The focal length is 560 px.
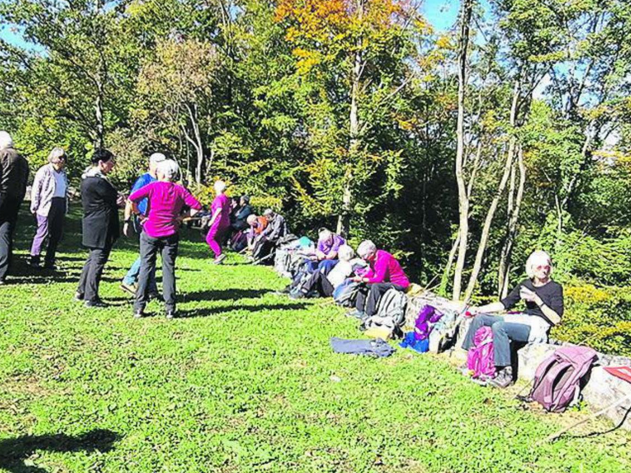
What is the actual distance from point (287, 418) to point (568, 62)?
1996 cm

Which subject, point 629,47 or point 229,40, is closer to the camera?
point 629,47

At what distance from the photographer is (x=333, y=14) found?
18571 mm

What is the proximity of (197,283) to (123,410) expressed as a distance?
462 centimetres

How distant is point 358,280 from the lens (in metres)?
7.86

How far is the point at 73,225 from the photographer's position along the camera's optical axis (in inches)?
598

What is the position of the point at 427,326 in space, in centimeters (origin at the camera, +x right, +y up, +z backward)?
(123, -101, -632)

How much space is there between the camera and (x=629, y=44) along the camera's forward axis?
18.7 meters

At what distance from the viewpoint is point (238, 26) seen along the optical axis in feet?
79.0

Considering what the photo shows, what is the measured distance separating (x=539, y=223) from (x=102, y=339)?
81.8 feet

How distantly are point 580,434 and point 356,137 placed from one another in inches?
635

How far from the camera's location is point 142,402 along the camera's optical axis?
380cm

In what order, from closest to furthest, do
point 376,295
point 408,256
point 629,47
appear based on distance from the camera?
point 376,295, point 629,47, point 408,256

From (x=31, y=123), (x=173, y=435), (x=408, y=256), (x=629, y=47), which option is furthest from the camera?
(x=408, y=256)

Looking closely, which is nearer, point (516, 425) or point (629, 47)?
point (516, 425)

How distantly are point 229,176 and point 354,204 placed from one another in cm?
546

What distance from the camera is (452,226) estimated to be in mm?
26866

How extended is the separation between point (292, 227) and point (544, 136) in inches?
382

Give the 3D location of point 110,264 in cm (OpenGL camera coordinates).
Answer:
(-329, -46, -869)

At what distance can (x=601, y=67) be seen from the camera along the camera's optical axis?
20.0 metres

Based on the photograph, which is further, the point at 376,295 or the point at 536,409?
the point at 376,295

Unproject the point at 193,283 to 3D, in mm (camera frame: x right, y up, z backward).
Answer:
(-1822, -702, -8152)

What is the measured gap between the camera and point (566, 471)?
3.71m
